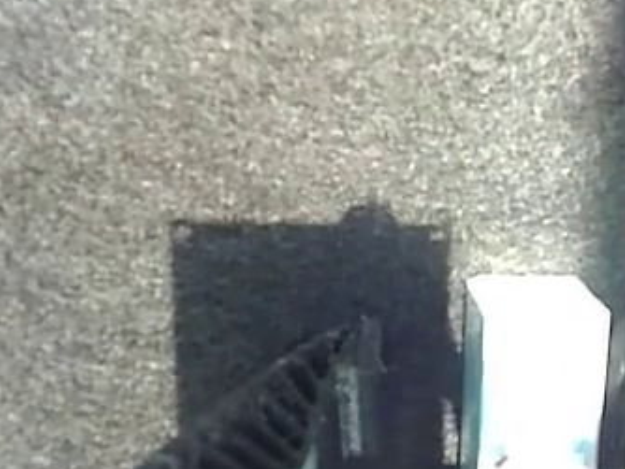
### Given 8 centimetres, is the small white eraser at (530, 432) nearer the camera than that? Return a boolean.
false

### Which has more distance from the camera: the point at (100, 148) or the point at (227, 436)?
The point at (100, 148) is the more distant one.

### Tell me the distance between the camera and the point at (599, 150). (in centimetres)
About 12.5 centimetres.

### What's the range from the camera to the point at (410, 383)? (in centimetres)
It's 13.5 centimetres away.

### How far into the scene is the point at (21, 60), counting from the camera? (in centimetres)
Close to 12.6 centimetres.

### distance camera the point at (524, 124)
(in centimetres)
It's 12.5 centimetres away.

### Estimate the real-world distance between the small white eraser at (530, 432) and the point at (100, 148). (in centimetres)
About 7.3 centimetres apart.

### Is the point at (534, 206) less than 20 centimetres from the camera? Return a boolean.
true

